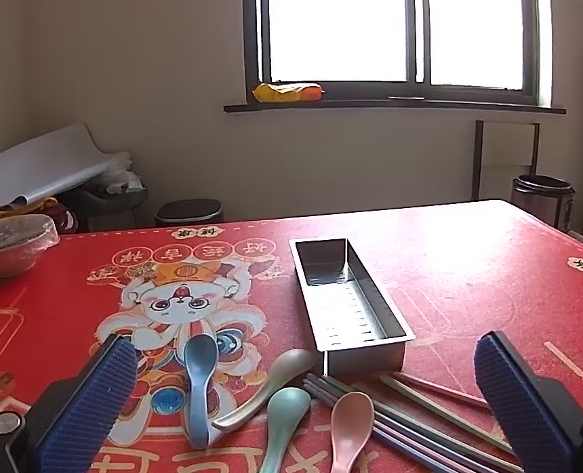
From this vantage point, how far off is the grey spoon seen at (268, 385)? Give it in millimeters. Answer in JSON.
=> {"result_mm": 380}
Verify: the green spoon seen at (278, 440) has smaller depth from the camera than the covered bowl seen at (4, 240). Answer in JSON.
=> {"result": true}
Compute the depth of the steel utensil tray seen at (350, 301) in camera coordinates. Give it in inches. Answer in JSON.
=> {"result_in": 21.4}
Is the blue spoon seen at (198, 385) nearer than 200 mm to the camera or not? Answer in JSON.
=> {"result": false}
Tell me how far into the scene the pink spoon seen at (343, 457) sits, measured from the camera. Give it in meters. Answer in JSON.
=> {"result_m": 0.288}
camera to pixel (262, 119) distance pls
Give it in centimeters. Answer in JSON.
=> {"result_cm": 148.5}
